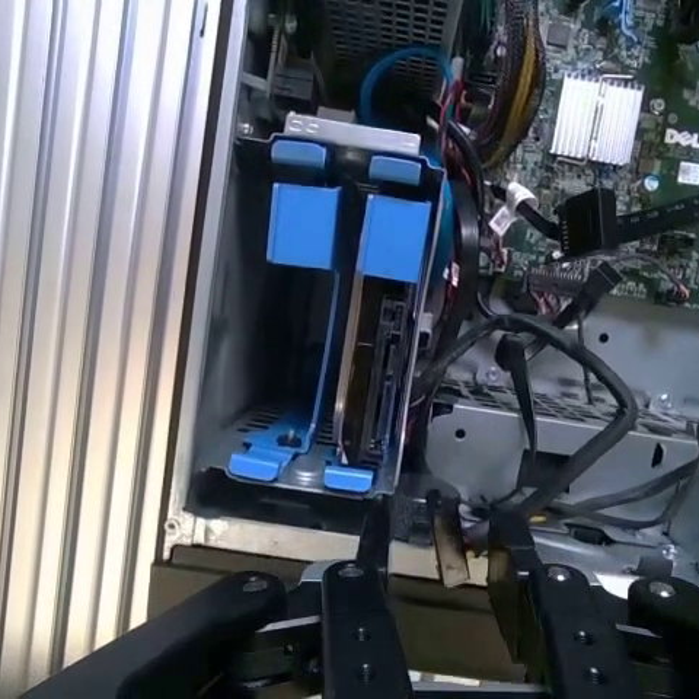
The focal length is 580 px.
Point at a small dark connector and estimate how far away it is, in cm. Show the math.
Position in the image: (587, 214)
Endpoints: (584, 192), (592, 250)
Apparent size = sqrt((592 - 584)**2 + (250 - 192)**2) = 59 px
Physical size ~ 1.3 cm
Depth = focal length * physical size / apparent size = 580 * 1.3 / 59 = 12.8 cm
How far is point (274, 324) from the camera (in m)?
0.285
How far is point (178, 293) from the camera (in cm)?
34.3
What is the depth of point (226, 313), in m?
0.211
